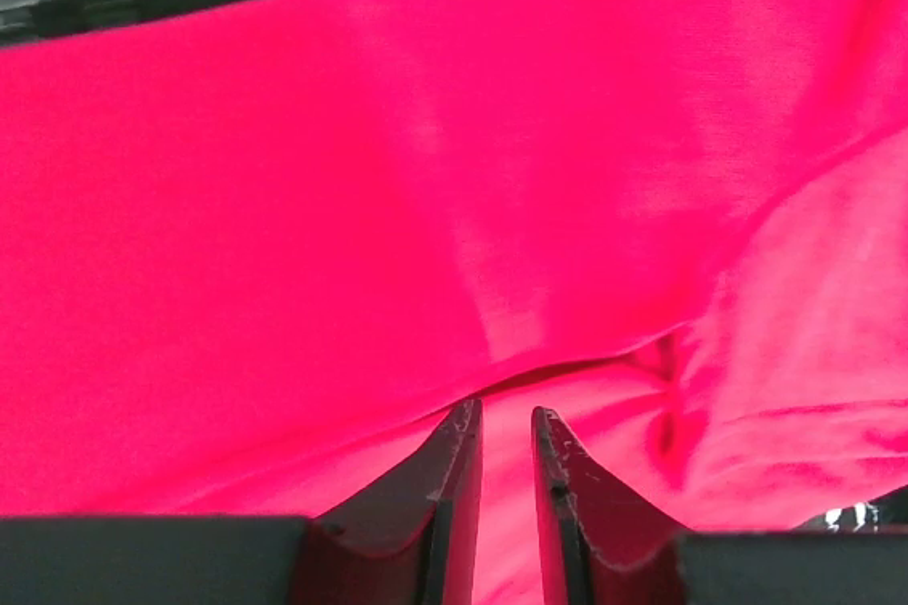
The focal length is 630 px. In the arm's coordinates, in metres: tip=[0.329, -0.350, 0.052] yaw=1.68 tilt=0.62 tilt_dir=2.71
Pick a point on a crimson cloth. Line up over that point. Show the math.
Crimson cloth: at (690, 203)
Spot straight below the gripper: (469, 372)
Offset right in the image ≈ 0.058 m
Offset up in the image ≈ 0.048 m
Image right, in the arm's axes = (cos(yaw), sin(yaw)) = (cos(1.68), sin(1.68)) = (-0.109, 0.994)
Image up, in the arm's axes = (-sin(yaw), cos(yaw)) = (-0.994, -0.109)
Move = offset right × image right + offset up × image up = 0.058 × (-0.109, 0.994) + 0.048 × (-0.994, -0.109) = (-0.054, 0.052) m
New position = tip + move = (0.329, -0.350) + (-0.054, 0.052) = (0.275, -0.298) m
Distance to move = √((-0.054)² + 0.052²) = 0.075 m
Lined up before the move (within 0.02 m)? 0.075 ≥ 0.02, so no
